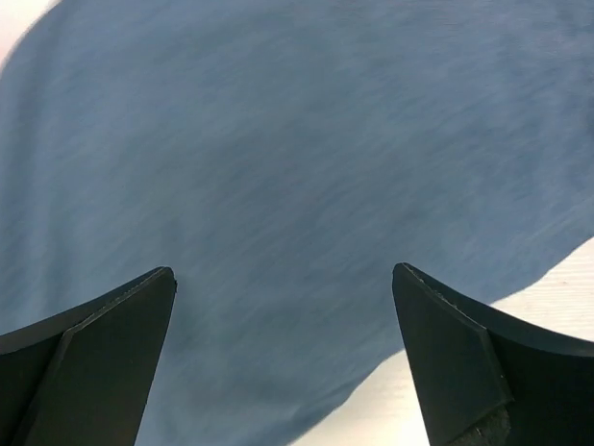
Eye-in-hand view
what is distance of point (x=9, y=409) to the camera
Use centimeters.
About 6.5 cm.
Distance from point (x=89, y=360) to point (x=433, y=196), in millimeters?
Estimated: 249 mm.
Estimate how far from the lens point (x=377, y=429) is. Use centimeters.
The depth is 31.2 cm.
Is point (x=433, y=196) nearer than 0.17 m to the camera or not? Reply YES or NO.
NO
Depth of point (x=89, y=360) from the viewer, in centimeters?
8.9 cm.
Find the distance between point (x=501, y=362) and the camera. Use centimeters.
7.1 cm from the camera.
